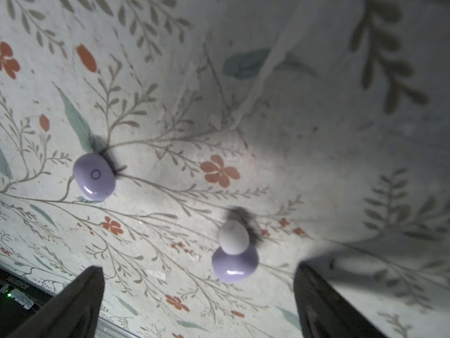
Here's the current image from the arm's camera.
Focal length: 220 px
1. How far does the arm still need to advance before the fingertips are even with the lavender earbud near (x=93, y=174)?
0.019 m.
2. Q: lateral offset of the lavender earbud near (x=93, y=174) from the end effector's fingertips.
0.048 m to the left.
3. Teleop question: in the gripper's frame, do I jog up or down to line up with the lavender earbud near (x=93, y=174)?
Up.
